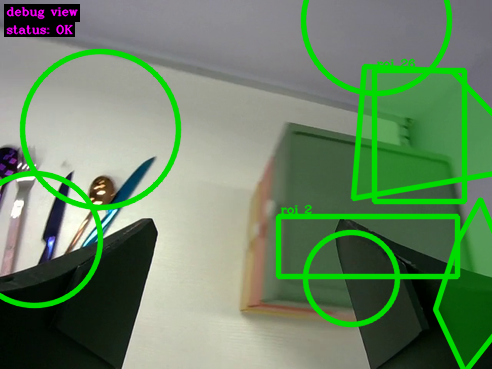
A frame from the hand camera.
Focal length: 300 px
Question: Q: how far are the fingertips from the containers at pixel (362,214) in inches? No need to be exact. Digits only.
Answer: 7

